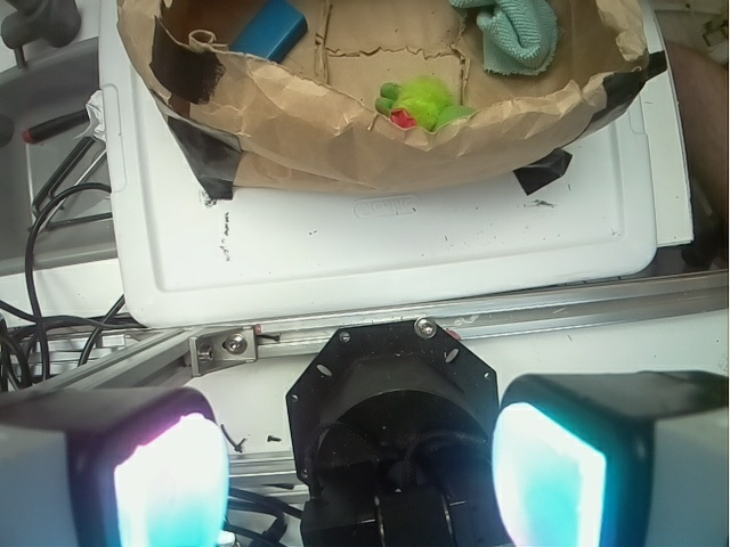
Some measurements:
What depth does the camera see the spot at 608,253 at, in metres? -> approx. 0.283 metres
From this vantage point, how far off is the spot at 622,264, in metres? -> approx. 0.283 metres
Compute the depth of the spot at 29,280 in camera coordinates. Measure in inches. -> approx. 12.5 inches
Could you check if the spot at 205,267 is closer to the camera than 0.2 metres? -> nope
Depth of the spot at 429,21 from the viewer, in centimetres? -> approx. 28.7 centimetres
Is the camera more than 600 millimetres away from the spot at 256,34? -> nope
